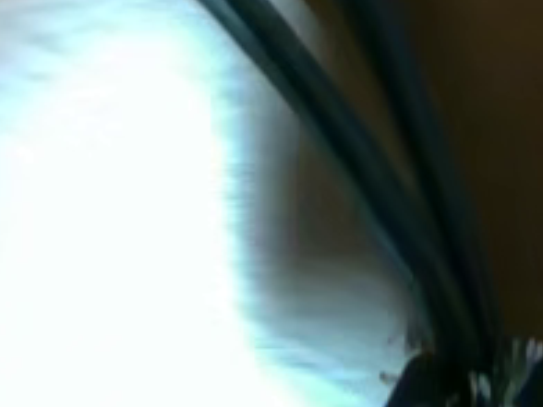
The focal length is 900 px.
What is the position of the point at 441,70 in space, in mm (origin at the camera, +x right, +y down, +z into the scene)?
(17, -13, 87)

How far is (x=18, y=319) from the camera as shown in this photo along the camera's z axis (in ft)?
0.351

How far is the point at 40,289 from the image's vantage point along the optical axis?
105 millimetres

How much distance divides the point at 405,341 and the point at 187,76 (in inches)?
1.45

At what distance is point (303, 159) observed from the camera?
0.306 feet

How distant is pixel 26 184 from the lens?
10.0 centimetres

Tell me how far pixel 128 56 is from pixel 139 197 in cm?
1.5

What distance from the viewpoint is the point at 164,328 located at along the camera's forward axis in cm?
10.4

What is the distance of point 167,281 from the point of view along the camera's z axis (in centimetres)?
10.2

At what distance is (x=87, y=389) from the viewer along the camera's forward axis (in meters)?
0.109

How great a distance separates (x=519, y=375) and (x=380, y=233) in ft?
0.065

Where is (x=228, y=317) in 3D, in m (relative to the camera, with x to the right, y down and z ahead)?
(-0.004, 0.012, 0.103)

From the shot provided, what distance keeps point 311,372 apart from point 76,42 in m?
0.043

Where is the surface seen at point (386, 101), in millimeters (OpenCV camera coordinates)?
(11, -10, 88)

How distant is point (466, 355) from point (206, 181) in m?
0.032

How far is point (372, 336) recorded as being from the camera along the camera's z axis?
0.100 metres

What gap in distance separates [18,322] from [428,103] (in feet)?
0.169

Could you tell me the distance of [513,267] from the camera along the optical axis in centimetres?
9.4
